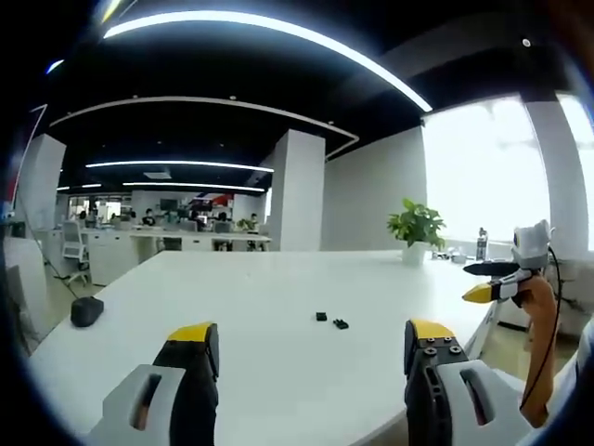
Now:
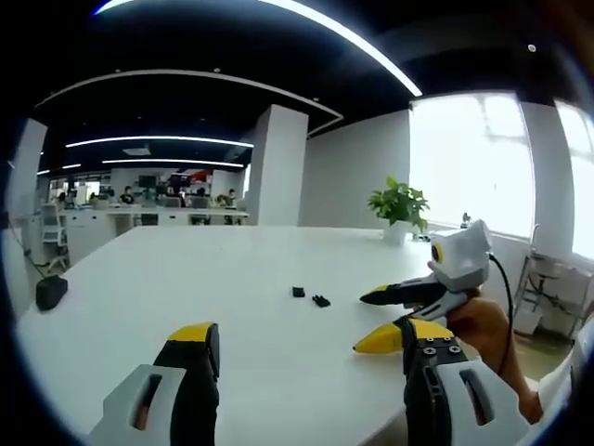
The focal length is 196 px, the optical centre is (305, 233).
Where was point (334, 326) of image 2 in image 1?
[351, 345]
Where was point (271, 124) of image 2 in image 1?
[289, 148]
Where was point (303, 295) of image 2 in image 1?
[325, 318]
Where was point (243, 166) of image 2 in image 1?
[264, 191]
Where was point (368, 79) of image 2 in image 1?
[378, 99]
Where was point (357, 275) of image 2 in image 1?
[375, 298]
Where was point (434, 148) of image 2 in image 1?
[449, 163]
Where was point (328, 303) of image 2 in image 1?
[346, 326]
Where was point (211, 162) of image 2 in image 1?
[231, 186]
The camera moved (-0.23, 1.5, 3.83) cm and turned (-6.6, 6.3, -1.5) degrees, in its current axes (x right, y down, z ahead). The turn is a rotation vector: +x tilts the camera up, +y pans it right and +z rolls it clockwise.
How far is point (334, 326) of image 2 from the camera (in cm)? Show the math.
Match in image 1: (351, 345)
Lens distortion: too large to triangulate
Estimated depth ≈ 23.1 cm
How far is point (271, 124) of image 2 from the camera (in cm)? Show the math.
Match in image 1: (289, 148)
Lens distortion: too large to triangulate
Estimated depth ≈ 316.6 cm
